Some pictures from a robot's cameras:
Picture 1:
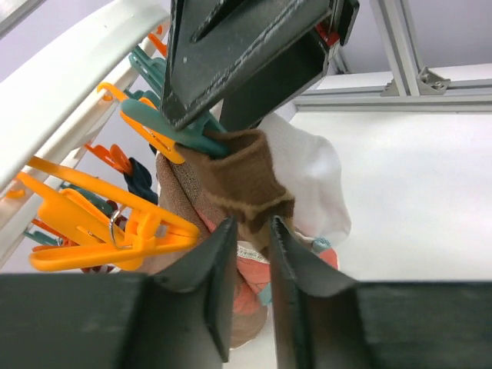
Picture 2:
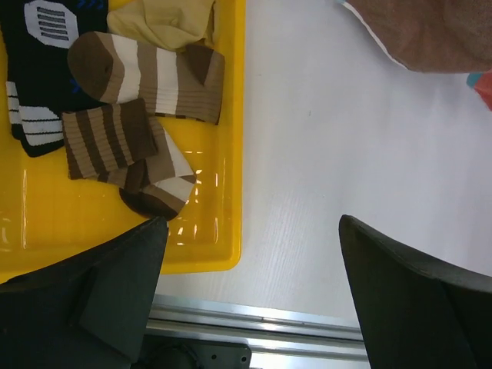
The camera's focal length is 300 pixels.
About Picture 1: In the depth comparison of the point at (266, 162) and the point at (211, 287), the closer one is the point at (211, 287).
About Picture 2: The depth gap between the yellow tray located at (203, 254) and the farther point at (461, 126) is 14 cm.
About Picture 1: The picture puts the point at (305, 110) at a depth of 82 cm.
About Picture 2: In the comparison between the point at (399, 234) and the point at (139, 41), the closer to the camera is the point at (139, 41).
